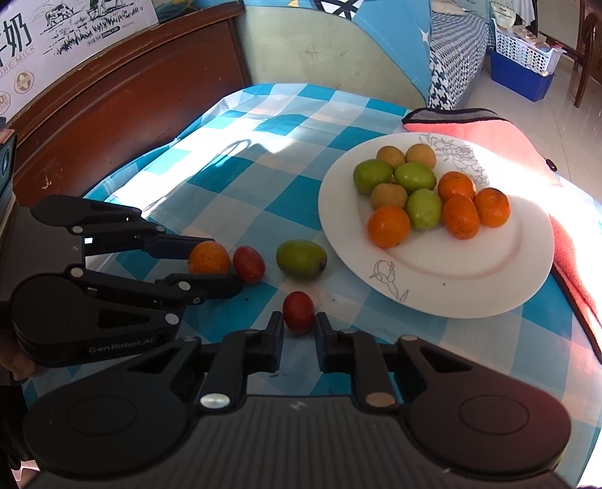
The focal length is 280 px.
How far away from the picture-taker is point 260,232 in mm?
228

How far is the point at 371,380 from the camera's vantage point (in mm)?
65

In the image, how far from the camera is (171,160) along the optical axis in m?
0.336

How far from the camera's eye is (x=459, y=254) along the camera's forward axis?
0.582ft

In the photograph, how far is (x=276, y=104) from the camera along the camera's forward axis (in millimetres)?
384

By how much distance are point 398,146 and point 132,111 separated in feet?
1.123

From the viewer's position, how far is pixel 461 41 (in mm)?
555

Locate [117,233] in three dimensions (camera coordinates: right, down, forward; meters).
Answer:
(-0.118, -0.013, 0.157)

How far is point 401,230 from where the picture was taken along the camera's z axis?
0.575ft

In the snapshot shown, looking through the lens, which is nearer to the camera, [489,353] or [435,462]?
[435,462]

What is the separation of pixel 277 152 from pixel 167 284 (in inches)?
8.07

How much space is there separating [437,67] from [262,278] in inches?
16.69

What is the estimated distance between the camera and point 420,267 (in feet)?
0.578

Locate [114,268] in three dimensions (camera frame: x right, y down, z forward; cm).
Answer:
(-18.0, 1.5, 23.4)

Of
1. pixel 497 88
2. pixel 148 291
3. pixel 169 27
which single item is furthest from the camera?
pixel 497 88

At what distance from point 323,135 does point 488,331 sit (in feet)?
0.882

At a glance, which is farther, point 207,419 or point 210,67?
point 210,67

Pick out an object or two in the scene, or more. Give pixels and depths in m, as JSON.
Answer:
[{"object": "pink towel", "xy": [500, 131], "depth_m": 0.228}, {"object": "red cherry tomato", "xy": [248, 264], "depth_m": 0.187}, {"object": "green fruit", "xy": [301, 259], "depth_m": 0.178}, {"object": "blue-checked tablecloth", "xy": [263, 180], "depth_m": 0.269}]
